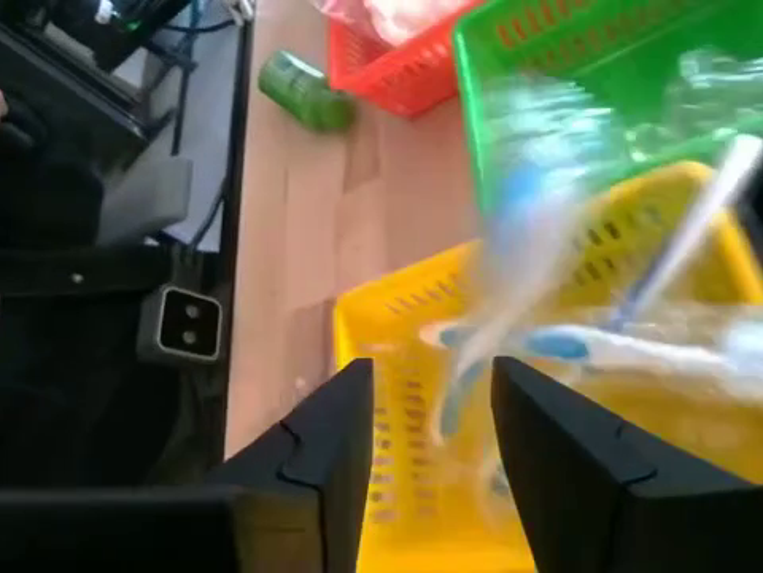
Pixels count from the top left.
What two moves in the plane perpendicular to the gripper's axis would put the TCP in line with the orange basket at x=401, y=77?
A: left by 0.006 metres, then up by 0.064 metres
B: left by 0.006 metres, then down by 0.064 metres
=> A
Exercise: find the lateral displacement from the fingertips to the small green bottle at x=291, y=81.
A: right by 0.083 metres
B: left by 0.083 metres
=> B
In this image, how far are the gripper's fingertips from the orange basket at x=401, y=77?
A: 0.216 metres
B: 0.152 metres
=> A
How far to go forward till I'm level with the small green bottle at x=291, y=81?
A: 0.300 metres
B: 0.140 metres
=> A
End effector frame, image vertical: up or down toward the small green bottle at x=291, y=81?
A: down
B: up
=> B
